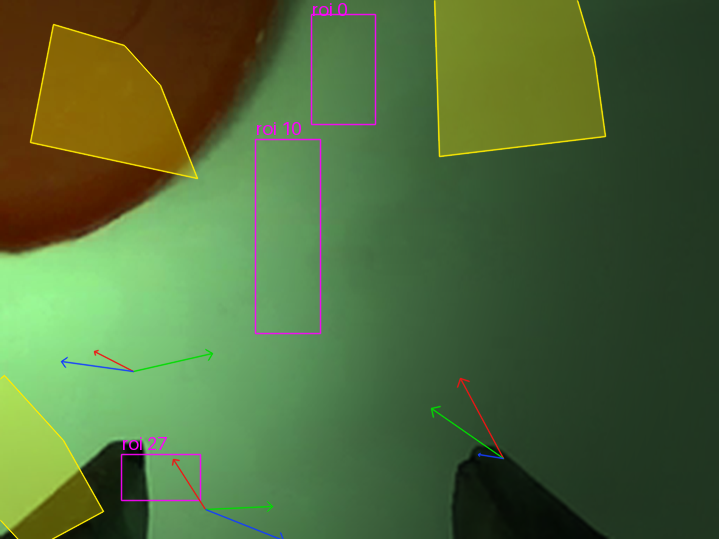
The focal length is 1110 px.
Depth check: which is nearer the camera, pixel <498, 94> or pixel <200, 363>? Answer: Pixel <498, 94>
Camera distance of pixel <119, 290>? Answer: 254 millimetres
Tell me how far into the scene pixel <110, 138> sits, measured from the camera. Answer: 240 millimetres
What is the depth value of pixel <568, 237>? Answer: 214 millimetres
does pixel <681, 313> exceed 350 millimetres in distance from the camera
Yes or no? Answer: No
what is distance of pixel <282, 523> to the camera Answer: 256 millimetres
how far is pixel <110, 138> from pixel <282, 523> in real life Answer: 96 millimetres
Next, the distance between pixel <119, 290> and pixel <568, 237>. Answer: 104 millimetres
